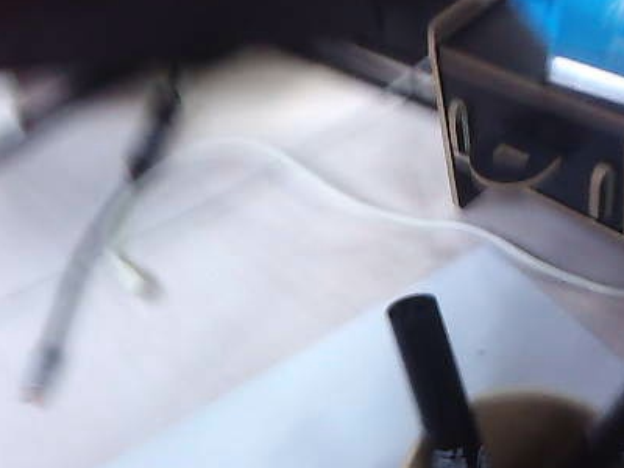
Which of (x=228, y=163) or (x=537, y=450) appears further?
(x=228, y=163)

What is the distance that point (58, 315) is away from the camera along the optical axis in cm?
43.0

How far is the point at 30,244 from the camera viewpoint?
1.603 feet

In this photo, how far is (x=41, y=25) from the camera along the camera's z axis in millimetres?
546

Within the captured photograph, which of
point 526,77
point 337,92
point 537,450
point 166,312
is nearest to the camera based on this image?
point 537,450

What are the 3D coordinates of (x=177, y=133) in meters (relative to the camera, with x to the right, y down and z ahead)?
(-0.102, -0.076, 0.542)

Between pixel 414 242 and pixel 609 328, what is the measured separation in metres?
0.114

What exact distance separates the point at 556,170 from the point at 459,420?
0.160 metres

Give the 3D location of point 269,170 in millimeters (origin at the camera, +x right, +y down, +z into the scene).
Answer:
(-29, -43, 480)

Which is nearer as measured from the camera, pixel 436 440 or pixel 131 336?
pixel 436 440

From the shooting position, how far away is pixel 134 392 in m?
0.373

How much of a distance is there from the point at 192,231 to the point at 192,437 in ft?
0.495

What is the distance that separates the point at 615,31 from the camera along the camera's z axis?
0.261 meters

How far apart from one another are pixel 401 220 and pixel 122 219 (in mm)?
194

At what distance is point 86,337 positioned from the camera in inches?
16.17

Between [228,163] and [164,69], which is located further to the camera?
[164,69]

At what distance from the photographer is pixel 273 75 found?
1.859 ft

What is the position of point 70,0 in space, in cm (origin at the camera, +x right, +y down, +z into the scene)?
(-17.4, -16.9, 52.1)

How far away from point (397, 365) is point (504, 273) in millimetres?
77

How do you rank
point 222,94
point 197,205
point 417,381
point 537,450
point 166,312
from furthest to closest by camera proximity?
point 222,94 → point 197,205 → point 166,312 → point 537,450 → point 417,381

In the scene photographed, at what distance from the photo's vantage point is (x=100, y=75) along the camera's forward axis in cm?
63.7

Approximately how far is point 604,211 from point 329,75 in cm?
28.4

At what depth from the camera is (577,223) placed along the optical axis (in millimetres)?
379
